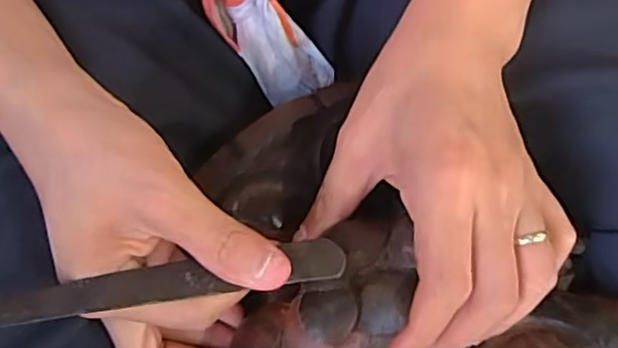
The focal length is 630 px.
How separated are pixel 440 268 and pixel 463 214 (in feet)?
0.070

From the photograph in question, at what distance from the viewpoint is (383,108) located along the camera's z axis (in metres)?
0.259

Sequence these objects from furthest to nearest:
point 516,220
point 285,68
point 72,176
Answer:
1. point 285,68
2. point 516,220
3. point 72,176

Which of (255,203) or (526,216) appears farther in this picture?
(255,203)

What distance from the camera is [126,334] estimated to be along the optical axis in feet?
0.850

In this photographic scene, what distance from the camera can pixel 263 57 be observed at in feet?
1.139

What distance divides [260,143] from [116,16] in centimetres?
9.5

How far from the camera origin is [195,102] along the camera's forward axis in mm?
322

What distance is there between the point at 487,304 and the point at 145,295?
12.6cm

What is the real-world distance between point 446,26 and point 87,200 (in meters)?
0.156

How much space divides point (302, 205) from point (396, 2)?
0.461ft

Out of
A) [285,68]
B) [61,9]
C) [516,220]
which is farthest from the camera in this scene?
[285,68]

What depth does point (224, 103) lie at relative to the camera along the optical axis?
350 mm

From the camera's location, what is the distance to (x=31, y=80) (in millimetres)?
235

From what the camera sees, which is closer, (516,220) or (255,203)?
(516,220)

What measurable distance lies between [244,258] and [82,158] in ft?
0.225

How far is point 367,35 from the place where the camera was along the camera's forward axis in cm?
37.4

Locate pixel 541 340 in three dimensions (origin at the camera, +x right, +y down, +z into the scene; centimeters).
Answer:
(9.8, 7.0, 27.2)

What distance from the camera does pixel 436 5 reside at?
270 millimetres

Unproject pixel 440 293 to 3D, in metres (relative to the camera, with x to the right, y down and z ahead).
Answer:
(0.047, 0.043, 0.232)

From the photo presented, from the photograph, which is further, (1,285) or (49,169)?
(1,285)

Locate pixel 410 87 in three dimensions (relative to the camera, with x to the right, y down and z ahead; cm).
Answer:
(4.0, -3.4, 25.5)

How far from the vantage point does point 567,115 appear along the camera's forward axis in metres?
0.309
